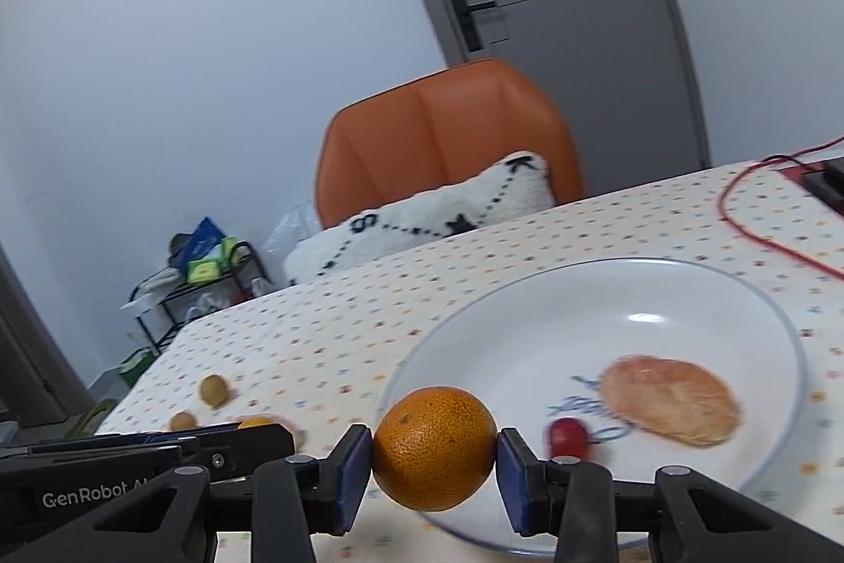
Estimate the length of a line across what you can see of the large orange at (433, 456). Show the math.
True span ≈ 3.3 cm
Edge pixels: (430, 510), (437, 387)
Span in the image = sqrt((437 - 430)^2 + (510 - 387)^2) = 123 px
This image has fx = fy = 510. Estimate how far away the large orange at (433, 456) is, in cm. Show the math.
Depth = focal length * true span / span in the image = 510 * 3.3 / 123 = 13.7 cm
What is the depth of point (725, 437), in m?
0.198
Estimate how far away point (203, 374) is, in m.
0.475
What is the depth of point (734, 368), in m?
0.226
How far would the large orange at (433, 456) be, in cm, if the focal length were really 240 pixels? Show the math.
Depth = focal length * true span / span in the image = 240 * 3.3 / 123 = 6.4 cm
